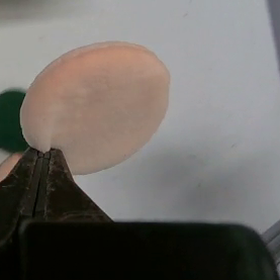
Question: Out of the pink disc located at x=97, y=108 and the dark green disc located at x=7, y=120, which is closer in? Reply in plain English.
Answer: Depth-wise, of the pink disc located at x=97, y=108 and the dark green disc located at x=7, y=120, the nearer is the pink disc.

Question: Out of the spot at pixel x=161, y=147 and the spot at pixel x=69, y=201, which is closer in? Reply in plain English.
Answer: Depth-wise, of the spot at pixel x=161, y=147 and the spot at pixel x=69, y=201, the nearer is the spot at pixel x=69, y=201.

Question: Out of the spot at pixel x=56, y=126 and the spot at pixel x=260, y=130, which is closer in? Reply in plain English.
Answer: Depth-wise, of the spot at pixel x=56, y=126 and the spot at pixel x=260, y=130, the nearer is the spot at pixel x=56, y=126.

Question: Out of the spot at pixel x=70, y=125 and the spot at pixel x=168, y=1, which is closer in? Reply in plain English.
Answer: Depth-wise, of the spot at pixel x=70, y=125 and the spot at pixel x=168, y=1, the nearer is the spot at pixel x=70, y=125.

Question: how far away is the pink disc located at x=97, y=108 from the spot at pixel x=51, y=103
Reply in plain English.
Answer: The segment joining the spot at pixel x=51, y=103 and the pink disc located at x=97, y=108 has a length of 1.8 cm.

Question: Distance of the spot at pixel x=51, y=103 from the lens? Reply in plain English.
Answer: The camera is separated from the spot at pixel x=51, y=103 by 13.4 cm.

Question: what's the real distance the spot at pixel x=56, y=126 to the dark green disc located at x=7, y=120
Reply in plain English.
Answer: Measured in 3D, the distance from the spot at pixel x=56, y=126 to the dark green disc located at x=7, y=120 is 17.5 cm.

